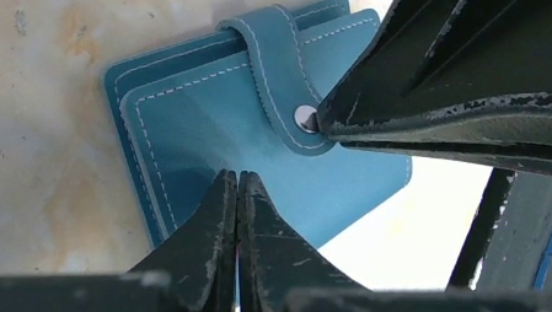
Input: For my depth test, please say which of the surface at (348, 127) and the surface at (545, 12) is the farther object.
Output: The surface at (348, 127) is deeper.
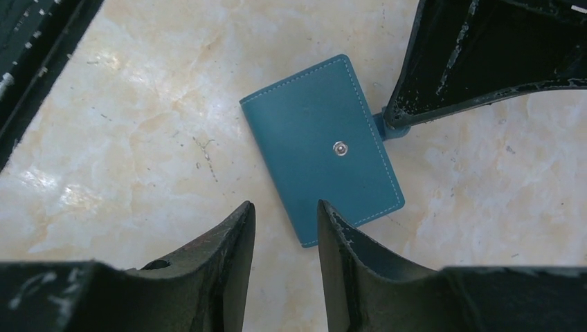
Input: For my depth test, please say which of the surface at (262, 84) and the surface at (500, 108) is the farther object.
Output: The surface at (500, 108) is deeper.
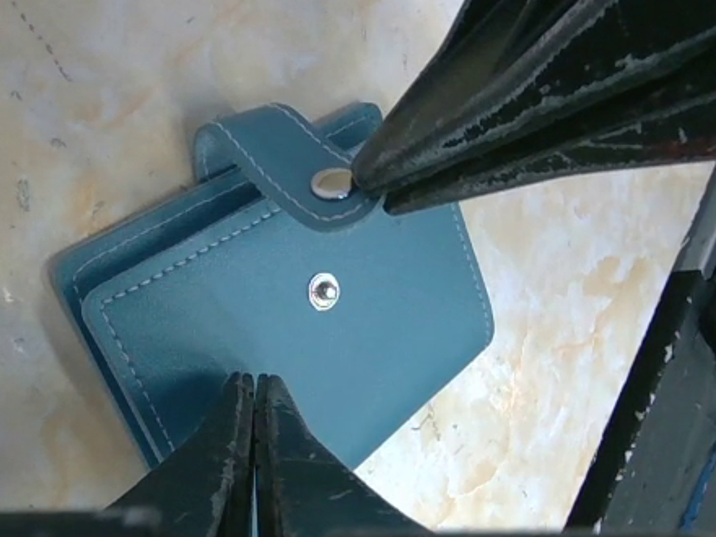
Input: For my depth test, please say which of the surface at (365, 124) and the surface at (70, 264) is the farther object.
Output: The surface at (365, 124) is deeper.
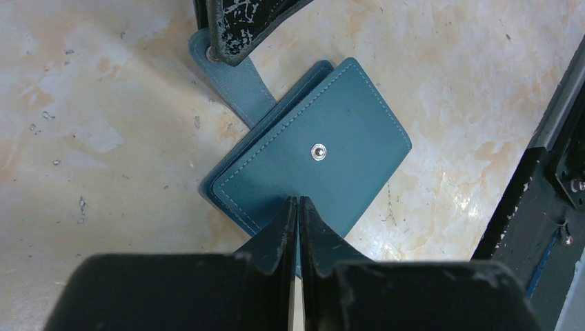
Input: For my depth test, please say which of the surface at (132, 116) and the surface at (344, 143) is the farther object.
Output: The surface at (344, 143) is deeper.
